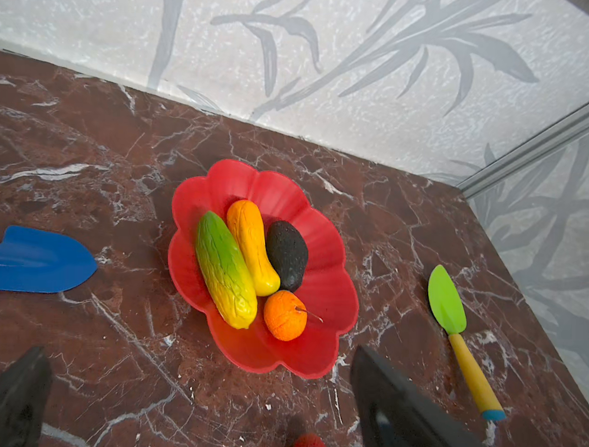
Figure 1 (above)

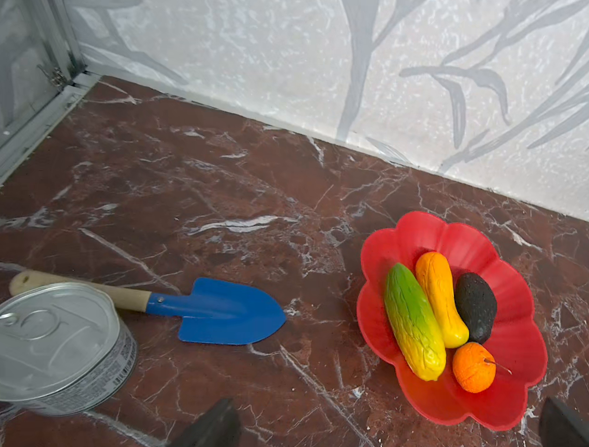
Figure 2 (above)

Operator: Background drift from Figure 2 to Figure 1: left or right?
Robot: Left
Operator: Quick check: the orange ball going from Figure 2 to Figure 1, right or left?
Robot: Left
